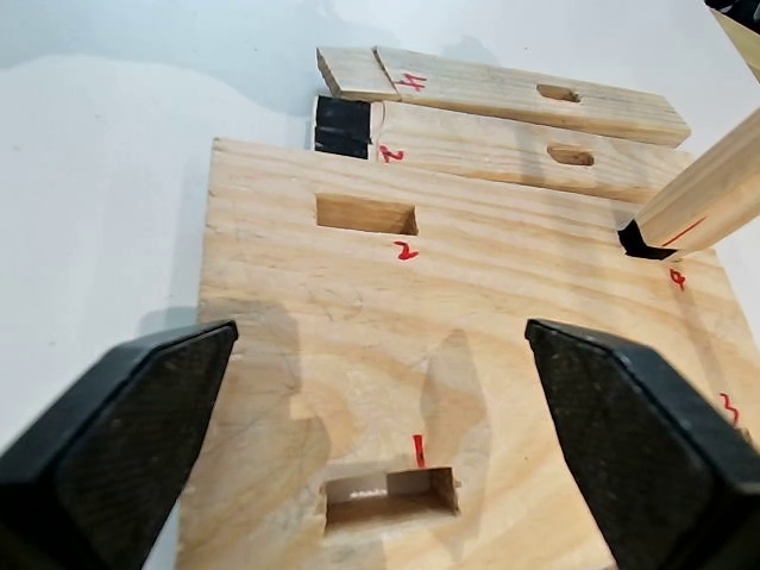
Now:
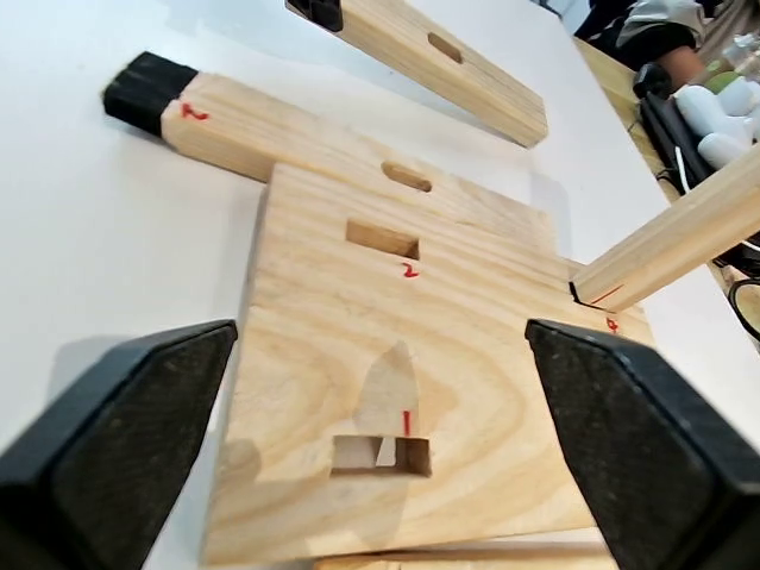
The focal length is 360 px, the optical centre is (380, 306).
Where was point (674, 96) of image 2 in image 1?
out of view
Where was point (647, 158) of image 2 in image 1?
out of view
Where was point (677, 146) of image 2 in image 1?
out of view
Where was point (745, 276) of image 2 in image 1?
out of view
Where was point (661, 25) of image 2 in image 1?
out of view
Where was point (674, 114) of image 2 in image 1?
out of view
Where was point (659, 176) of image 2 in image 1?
out of view
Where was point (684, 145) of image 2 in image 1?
out of view
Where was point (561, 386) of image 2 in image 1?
on the gripper
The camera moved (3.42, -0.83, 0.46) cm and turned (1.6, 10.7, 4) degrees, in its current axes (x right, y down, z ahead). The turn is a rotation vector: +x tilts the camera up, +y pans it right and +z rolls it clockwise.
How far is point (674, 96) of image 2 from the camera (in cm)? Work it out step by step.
Same point in image 1: out of view, so can't triangulate
Depth ≈ 54.0 cm
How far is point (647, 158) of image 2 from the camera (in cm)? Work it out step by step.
Same point in image 1: out of view, so can't triangulate
Depth ≈ 45.1 cm
